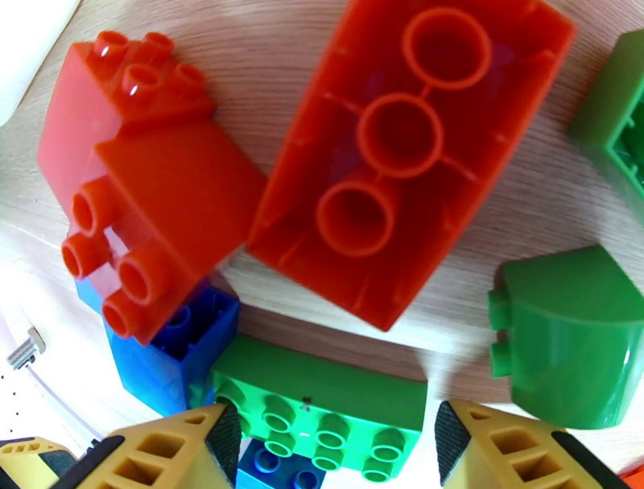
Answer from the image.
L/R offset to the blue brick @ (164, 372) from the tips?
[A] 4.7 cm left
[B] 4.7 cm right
A
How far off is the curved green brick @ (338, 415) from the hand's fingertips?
0.8 cm.
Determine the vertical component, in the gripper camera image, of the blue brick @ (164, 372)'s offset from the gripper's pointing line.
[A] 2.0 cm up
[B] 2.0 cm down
A
